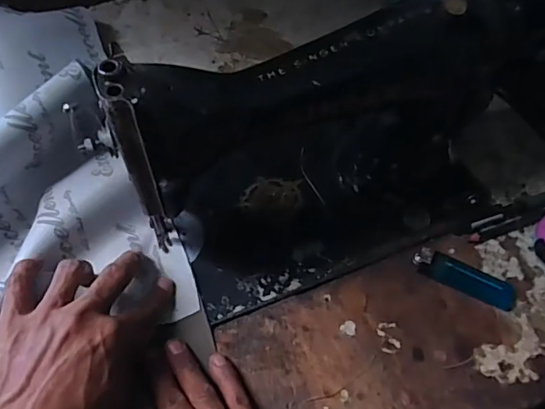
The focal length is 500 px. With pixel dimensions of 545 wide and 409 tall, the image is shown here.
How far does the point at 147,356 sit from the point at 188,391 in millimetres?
44

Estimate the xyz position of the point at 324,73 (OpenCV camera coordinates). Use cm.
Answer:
(3.3, -8.4, 32.0)

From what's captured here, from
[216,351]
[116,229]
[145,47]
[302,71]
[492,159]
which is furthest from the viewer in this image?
[145,47]

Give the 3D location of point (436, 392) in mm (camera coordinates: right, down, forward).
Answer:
(124, 143, 382)

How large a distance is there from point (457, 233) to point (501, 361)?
113mm

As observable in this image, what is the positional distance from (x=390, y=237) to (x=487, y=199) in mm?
100

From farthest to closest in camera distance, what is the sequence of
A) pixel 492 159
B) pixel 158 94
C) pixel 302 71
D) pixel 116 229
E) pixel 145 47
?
pixel 145 47, pixel 492 159, pixel 116 229, pixel 302 71, pixel 158 94

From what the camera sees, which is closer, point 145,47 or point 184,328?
point 184,328

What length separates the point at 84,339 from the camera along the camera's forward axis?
318mm

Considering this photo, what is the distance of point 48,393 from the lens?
295 millimetres

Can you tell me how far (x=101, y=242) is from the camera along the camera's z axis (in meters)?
0.43

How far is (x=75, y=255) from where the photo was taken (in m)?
0.41

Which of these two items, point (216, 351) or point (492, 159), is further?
point (492, 159)

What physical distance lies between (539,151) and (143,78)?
39.9 centimetres

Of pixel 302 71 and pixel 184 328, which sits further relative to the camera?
pixel 184 328

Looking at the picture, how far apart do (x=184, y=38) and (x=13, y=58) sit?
184 mm

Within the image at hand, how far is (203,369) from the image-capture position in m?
0.38

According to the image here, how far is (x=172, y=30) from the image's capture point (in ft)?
1.90

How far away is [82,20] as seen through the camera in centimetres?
54.1

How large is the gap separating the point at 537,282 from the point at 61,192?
41.6 cm

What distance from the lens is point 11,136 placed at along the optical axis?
1.325ft

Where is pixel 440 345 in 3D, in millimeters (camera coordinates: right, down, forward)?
(134, 113, 401)

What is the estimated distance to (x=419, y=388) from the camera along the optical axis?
0.38 m
